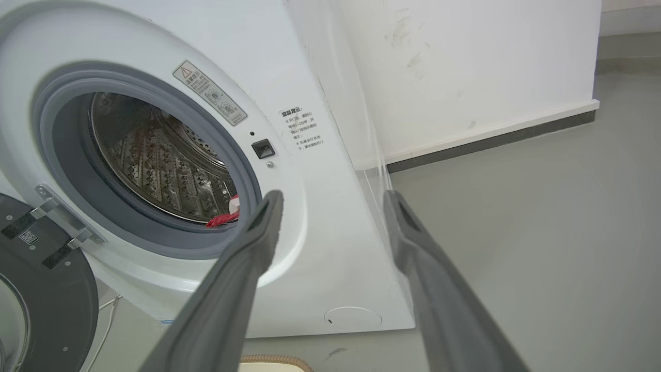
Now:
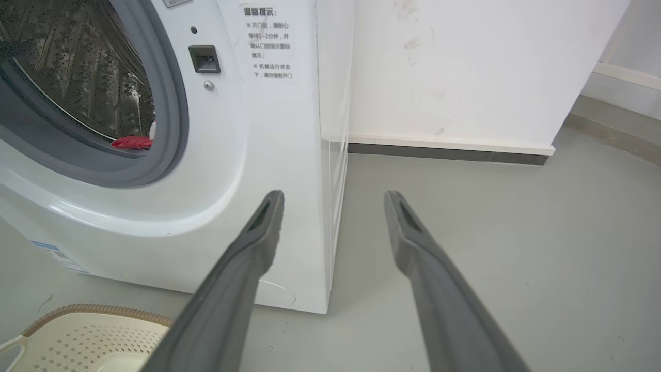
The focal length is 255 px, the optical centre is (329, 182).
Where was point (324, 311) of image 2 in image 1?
[413, 325]
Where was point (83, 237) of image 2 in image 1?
hidden
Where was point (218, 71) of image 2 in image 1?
[273, 153]
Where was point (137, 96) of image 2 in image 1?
[208, 184]
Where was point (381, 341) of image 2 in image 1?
hidden
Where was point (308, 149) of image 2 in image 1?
[350, 186]
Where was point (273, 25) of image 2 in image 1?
[302, 115]
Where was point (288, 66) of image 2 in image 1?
[318, 136]
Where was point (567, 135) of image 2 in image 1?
[610, 80]
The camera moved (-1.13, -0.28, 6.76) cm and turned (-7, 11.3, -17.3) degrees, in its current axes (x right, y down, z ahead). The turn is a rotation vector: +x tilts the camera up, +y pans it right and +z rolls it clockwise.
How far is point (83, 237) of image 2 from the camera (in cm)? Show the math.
Match in image 1: hidden, so can't triangulate
Depth by eye ≈ 42.6 cm
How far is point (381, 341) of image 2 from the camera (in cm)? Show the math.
Match in image 1: hidden, so can't triangulate
Depth by eye ≈ 48.5 cm
